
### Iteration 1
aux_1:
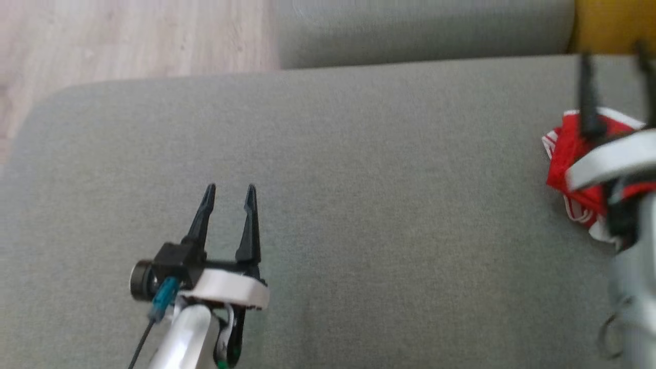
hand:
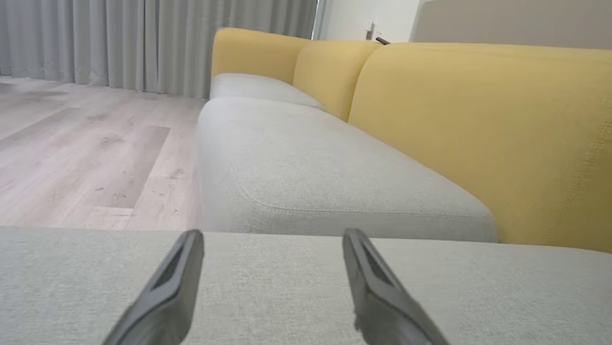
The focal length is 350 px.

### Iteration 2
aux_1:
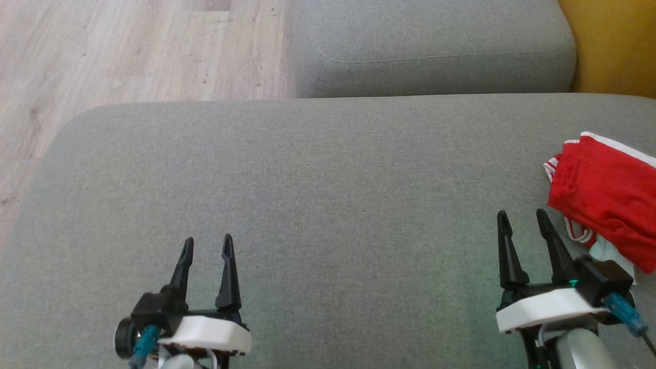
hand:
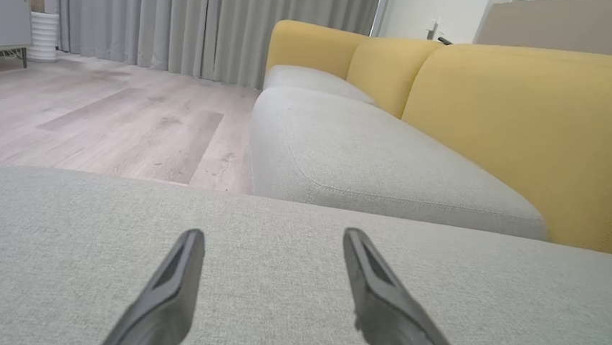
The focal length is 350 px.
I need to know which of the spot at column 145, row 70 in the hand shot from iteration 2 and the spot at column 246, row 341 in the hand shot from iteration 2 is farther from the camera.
The spot at column 145, row 70 in the hand shot from iteration 2
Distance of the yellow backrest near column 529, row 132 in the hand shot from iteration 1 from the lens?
Approx. 0.764 meters

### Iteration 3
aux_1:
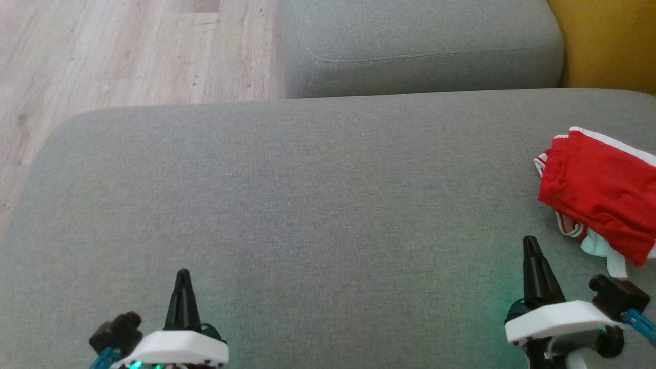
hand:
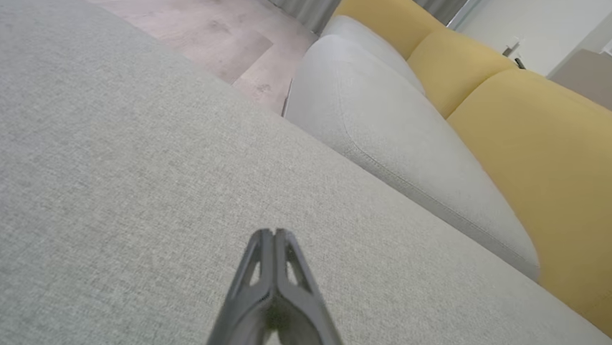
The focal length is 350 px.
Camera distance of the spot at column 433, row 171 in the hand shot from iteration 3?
Approx. 0.691 meters
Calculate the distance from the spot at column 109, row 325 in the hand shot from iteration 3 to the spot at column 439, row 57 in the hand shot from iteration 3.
Approx. 2.317 meters
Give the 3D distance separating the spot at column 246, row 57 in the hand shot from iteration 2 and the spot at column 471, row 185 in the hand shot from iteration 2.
Approx. 3.171 meters
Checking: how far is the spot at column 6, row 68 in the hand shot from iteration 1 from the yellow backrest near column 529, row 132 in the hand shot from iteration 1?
Approx. 3.923 meters
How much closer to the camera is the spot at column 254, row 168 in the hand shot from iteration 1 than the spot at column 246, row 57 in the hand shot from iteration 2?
2.867 meters
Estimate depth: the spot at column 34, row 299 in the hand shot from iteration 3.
Approx. 0.115 meters
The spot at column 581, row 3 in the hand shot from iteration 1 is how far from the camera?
Approx. 1.045 meters
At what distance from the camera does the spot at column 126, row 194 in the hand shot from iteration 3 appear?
Approx. 0.174 meters
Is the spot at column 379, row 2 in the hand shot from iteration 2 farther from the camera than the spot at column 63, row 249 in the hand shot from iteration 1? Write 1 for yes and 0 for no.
1
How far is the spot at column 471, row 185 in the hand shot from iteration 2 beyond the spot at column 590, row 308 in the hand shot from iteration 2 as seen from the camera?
Approx. 0.414 meters
